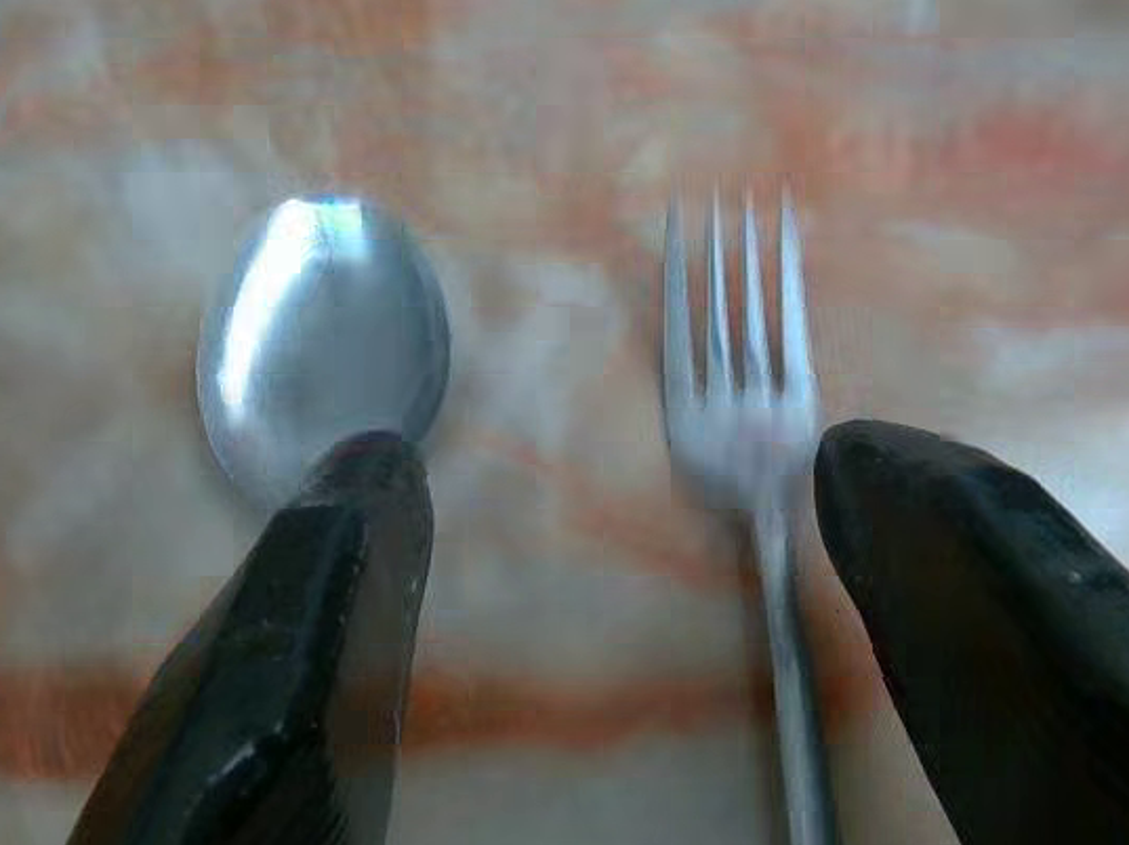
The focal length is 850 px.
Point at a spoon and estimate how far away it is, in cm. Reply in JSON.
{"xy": [322, 339], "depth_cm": 13.0}
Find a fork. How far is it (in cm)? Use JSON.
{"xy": [739, 438], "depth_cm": 12.7}
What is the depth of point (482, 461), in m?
0.129
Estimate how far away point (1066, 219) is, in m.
0.156
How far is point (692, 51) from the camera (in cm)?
21.1
